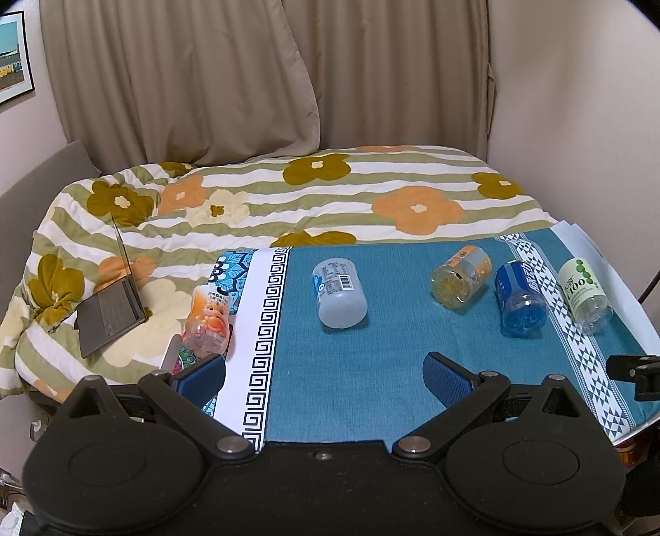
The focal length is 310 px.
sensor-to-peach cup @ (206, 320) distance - 0.342 m
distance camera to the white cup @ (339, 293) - 0.353 m
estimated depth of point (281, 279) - 0.463 m
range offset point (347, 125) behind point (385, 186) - 0.350 m
